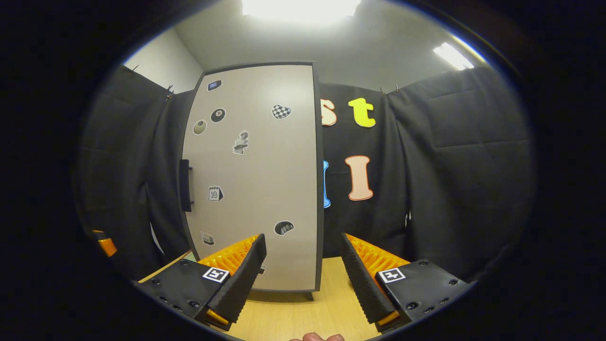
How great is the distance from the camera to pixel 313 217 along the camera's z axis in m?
0.35

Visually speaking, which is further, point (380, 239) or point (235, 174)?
point (380, 239)

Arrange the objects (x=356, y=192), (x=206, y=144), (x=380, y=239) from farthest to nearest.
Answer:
1. (x=356, y=192)
2. (x=380, y=239)
3. (x=206, y=144)

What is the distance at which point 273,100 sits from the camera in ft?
1.09

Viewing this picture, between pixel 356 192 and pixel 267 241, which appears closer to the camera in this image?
pixel 267 241

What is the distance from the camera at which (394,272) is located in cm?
6.2

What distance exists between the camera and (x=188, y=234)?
0.30 metres

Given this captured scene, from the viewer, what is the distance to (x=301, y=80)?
0.34 m

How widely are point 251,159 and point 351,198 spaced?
35.28 inches

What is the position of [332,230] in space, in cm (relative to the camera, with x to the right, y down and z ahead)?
(22.2, 49.9, 108.8)

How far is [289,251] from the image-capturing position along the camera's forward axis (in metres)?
0.34

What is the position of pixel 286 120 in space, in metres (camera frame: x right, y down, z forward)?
(-0.042, -0.146, 0.336)

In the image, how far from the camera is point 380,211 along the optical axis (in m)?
0.89

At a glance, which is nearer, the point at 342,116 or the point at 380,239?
the point at 380,239

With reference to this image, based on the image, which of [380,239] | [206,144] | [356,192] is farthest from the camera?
[356,192]

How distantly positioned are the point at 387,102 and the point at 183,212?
133.3 cm

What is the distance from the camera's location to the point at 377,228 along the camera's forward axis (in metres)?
0.87

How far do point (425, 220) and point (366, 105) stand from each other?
1.08 metres

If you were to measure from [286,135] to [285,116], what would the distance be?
56 millimetres

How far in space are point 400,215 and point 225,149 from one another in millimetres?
965

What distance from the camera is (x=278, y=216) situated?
34.0cm

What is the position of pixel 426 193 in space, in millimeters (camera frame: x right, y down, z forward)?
(680, 121, 635)

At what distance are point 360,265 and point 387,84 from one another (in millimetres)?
1338
